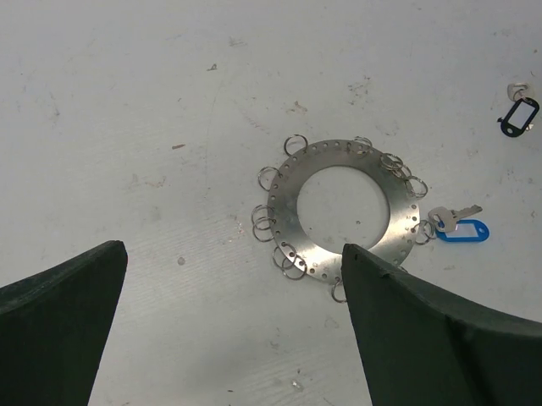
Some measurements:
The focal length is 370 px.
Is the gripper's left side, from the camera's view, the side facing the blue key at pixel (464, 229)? no
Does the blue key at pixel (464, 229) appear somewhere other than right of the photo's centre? no
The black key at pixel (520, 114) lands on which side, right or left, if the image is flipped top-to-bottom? right
